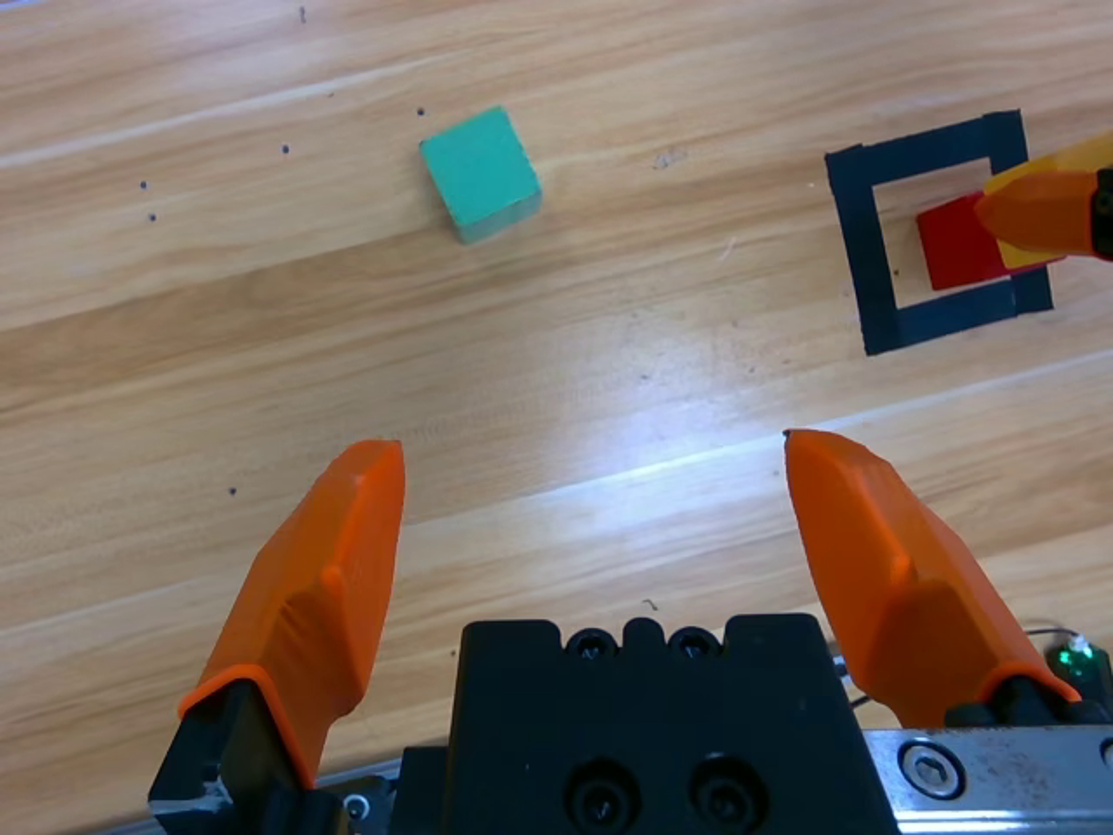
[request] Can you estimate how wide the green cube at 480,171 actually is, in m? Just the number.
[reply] 0.042
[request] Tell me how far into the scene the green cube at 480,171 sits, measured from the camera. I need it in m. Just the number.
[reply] 0.290
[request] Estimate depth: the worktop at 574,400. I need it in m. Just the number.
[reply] 0.341
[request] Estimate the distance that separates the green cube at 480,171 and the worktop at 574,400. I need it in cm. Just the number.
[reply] 11.6
